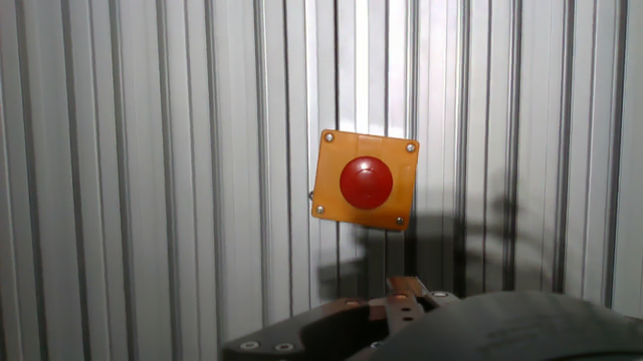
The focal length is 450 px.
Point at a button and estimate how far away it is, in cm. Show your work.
Position in the image: (367, 176)
Edge pixels: (366, 156), (366, 209)
Apparent size = 209 - 156 = 53 px
Physical size ~ 3.9 cm
Distance = focal length * physical size / apparent size = 450 * 3.9 / 53 = 33.1 cm
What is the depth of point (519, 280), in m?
0.420
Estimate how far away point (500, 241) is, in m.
0.417
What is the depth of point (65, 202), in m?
0.436
